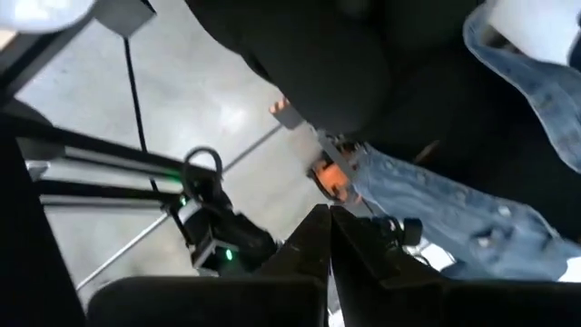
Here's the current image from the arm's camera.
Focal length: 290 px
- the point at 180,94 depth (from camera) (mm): 1335
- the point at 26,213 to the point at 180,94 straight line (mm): 1306
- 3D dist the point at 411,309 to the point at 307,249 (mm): 30
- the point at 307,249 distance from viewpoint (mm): 68
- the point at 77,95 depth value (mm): 1019
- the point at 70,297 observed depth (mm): 126
